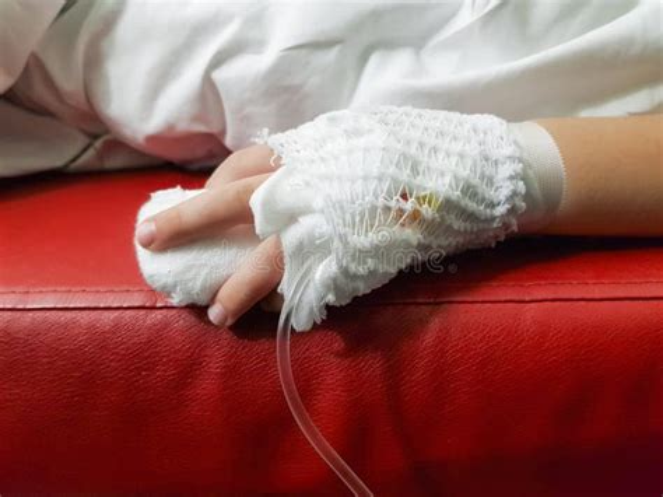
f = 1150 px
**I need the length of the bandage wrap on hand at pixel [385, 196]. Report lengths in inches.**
Approx. 3.9 inches.

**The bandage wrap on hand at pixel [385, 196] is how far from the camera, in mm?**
Approx. 413 millimetres.

